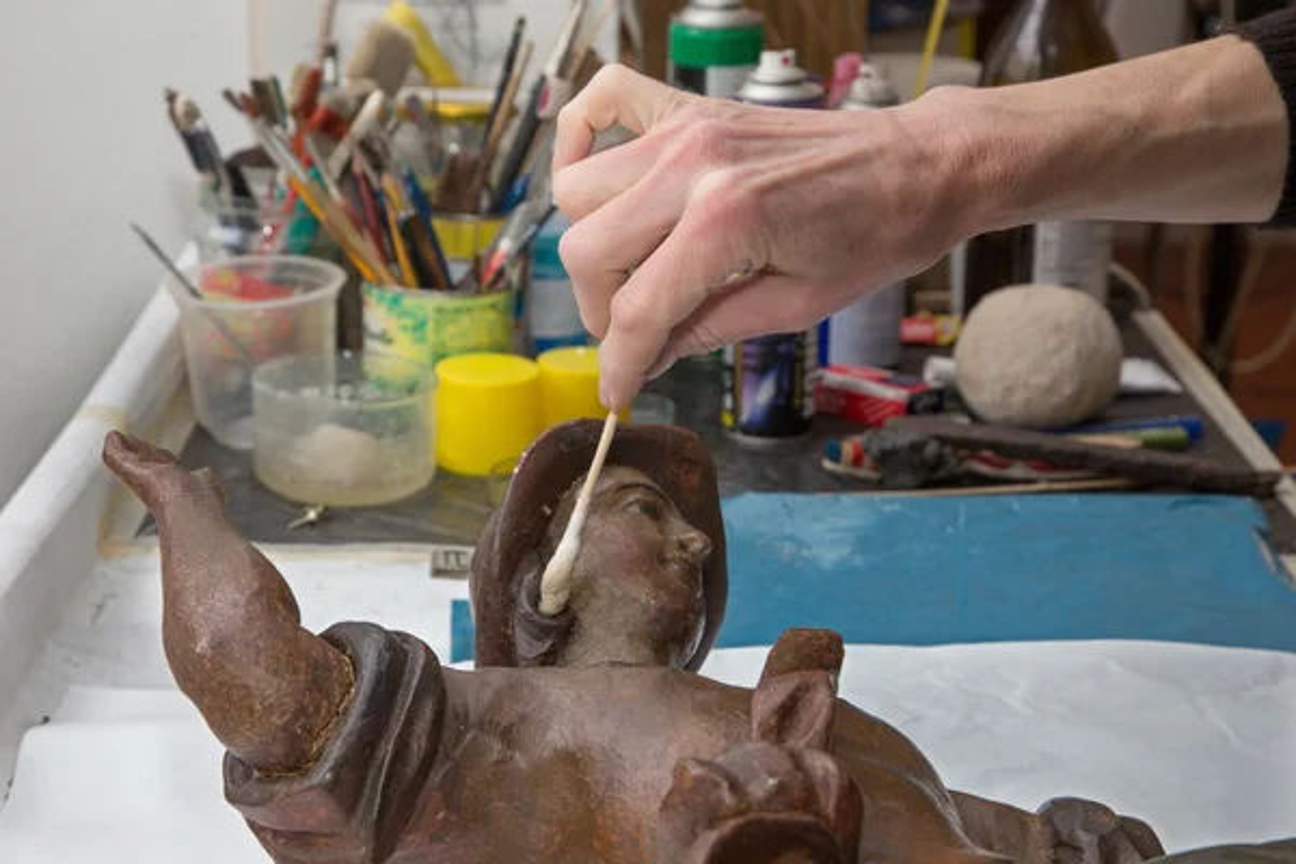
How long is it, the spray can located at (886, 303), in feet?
Roughly 0.7 ft.

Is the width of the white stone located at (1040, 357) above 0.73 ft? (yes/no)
No.

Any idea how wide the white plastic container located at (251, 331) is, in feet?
Roughly 0.4 ft.

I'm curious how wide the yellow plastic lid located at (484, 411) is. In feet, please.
Roughly 0.2 ft.

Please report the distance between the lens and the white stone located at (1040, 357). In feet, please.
Roughly 5.2 ft.

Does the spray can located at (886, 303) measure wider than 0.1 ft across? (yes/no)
Yes.

